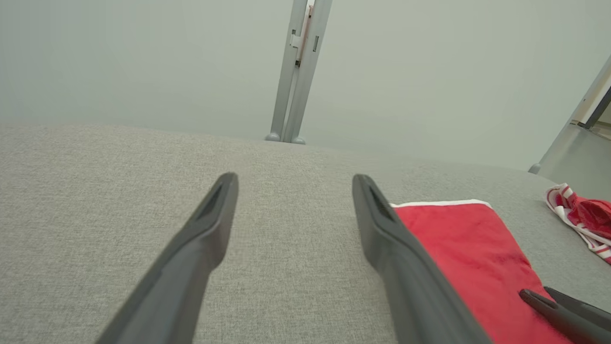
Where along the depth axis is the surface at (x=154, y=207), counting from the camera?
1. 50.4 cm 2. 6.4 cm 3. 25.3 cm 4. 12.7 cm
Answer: 3
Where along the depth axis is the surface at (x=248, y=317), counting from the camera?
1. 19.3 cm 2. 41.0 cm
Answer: 1
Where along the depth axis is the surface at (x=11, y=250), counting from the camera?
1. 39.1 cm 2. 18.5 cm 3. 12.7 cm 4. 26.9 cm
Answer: 2
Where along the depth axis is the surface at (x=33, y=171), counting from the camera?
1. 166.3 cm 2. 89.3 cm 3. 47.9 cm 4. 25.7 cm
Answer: 4
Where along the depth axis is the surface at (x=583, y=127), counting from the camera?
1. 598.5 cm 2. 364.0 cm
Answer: 2
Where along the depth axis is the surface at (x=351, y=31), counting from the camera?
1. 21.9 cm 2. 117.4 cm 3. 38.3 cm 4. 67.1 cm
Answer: 4
